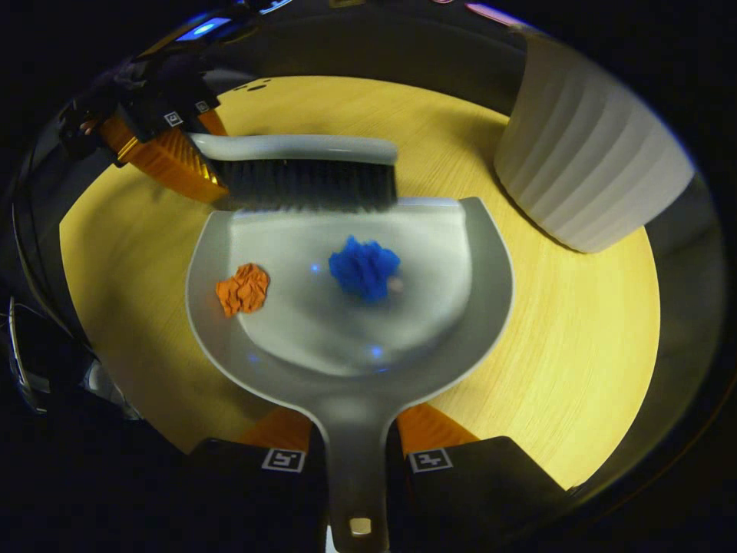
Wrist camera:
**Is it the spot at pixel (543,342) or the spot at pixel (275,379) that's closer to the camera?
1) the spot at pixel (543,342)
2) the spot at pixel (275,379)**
2

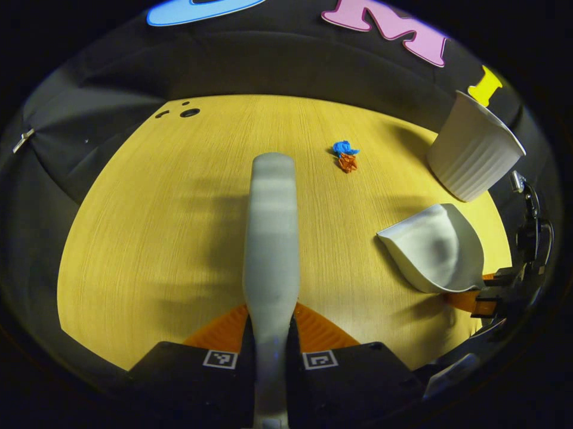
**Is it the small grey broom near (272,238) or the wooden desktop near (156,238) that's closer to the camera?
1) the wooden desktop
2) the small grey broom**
2

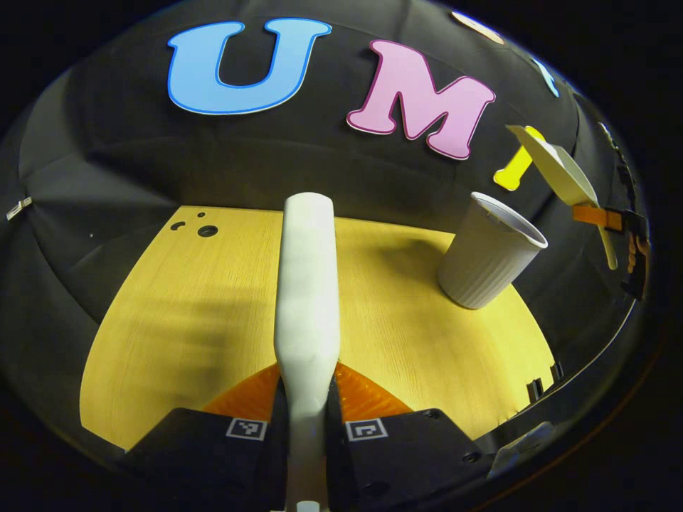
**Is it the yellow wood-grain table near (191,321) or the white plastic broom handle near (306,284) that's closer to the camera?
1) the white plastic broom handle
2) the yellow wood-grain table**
1

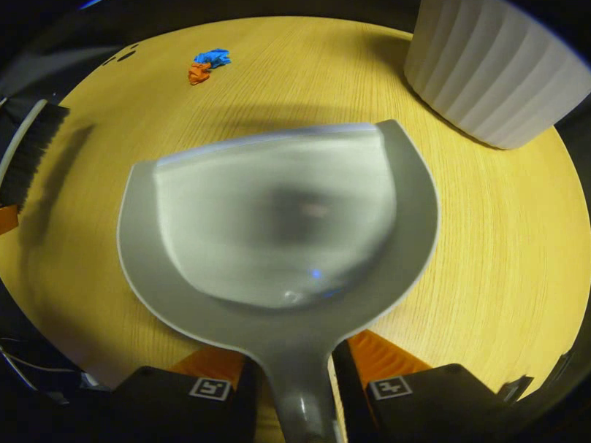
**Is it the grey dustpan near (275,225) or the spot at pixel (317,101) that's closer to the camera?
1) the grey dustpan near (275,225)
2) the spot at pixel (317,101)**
1

